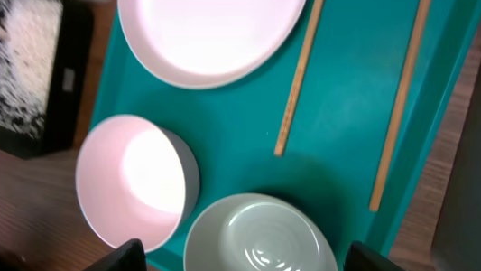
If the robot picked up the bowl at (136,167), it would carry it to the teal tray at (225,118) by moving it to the right in the frame.
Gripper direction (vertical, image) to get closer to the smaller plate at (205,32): up.
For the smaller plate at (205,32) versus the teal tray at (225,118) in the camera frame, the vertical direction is up.
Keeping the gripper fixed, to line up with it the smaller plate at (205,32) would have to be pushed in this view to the right.
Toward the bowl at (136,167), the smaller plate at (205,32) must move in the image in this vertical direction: down.
